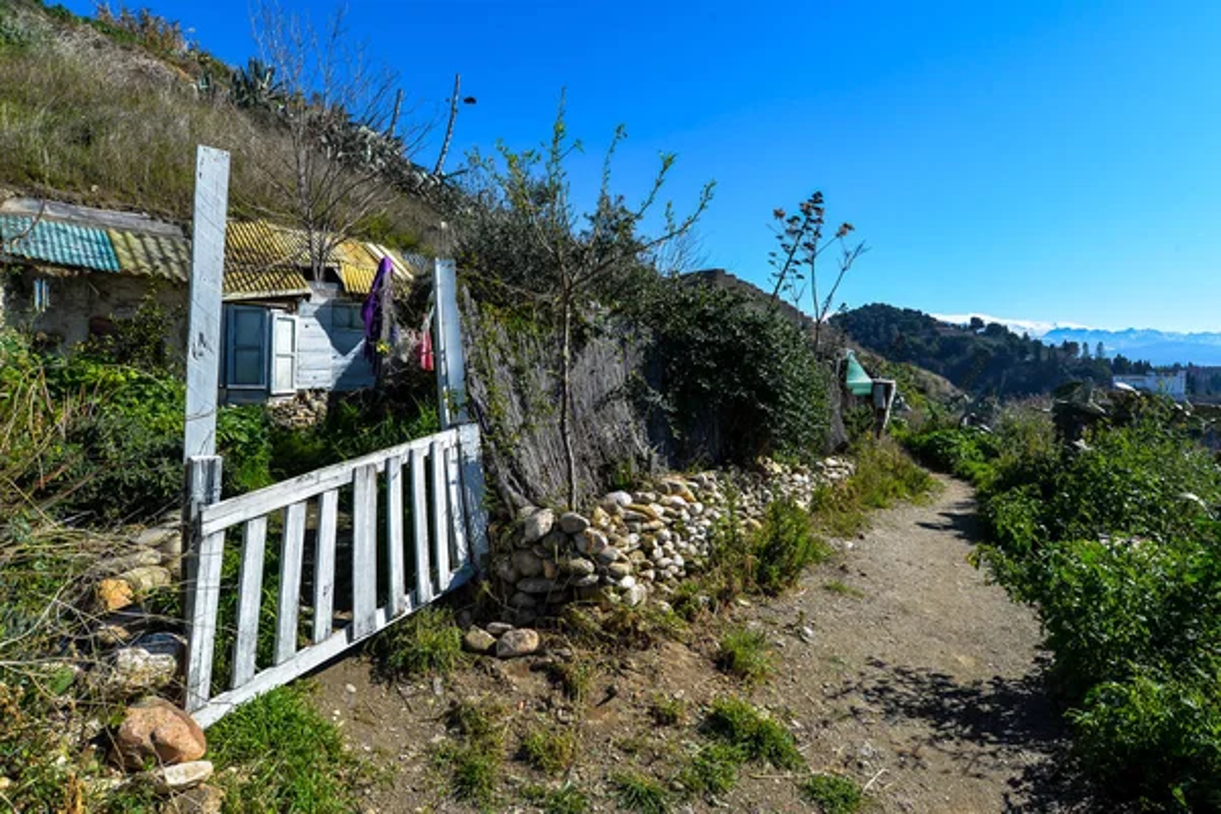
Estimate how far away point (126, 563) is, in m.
3.087
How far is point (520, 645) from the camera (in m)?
3.779
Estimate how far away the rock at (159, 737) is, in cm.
234.6
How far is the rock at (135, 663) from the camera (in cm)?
254.4
